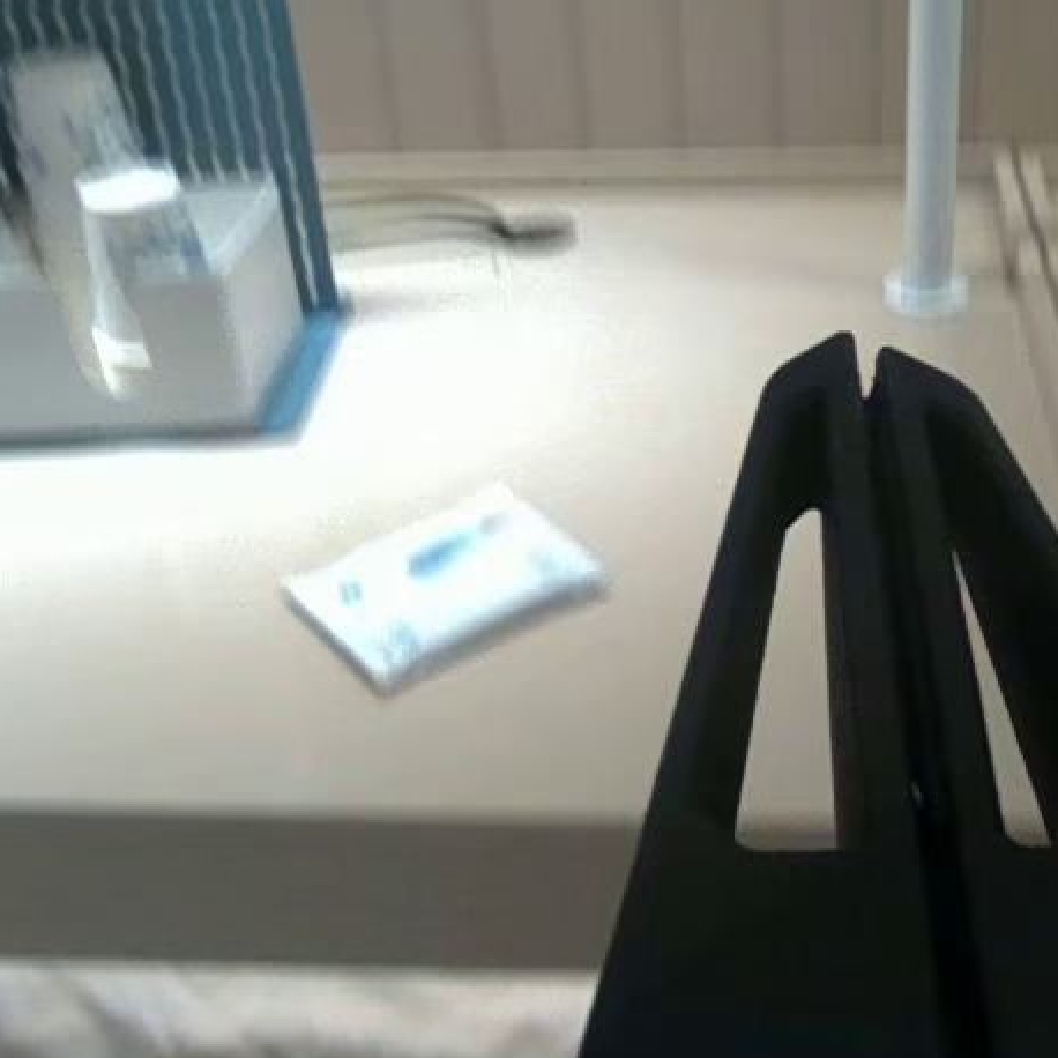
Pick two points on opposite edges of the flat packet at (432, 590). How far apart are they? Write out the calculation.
True size ≈ 12.6 cm
Edge pixels: (327, 640), (561, 531)
Apparent size = √((561 − 327)² + (640 − 531)²) = 258 px
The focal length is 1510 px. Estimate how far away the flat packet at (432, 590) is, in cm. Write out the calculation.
Distance = focal length × true size / apparent size = 1510 × 12.6 / 258 = 73.7 cm
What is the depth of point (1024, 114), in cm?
115.9
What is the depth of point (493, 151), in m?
1.194
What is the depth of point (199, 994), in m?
0.906
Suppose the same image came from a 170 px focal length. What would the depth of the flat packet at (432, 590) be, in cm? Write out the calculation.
Distance = focal length × true size / apparent size = 170 × 12.6 / 258 = 8.3 cm
